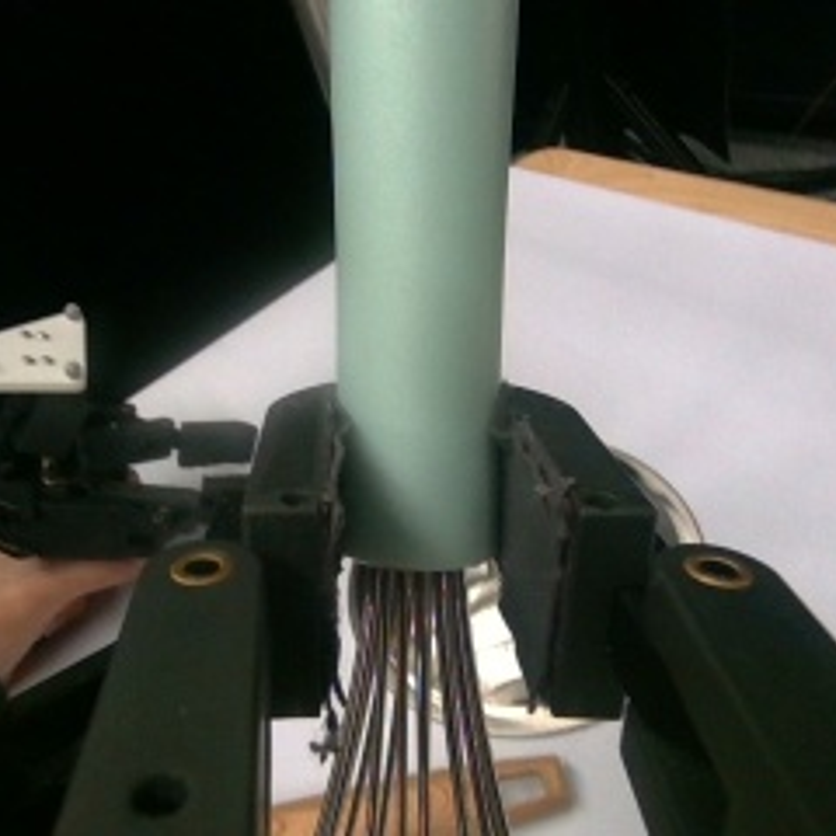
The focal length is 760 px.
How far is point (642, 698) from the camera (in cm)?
7.1
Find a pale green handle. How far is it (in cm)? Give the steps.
Pixel: (419, 50)
Endpoints: (339, 285), (499, 285)
Apparent span = 499 - 339 = 160 px
True span ≈ 2.0 cm
Distance = focal length × true span / apparent span = 760 × 2.0 / 160 = 9.5 cm
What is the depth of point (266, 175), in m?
1.275
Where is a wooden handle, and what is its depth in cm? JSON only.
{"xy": [545, 792], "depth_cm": 24.6}
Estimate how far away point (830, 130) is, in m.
1.436
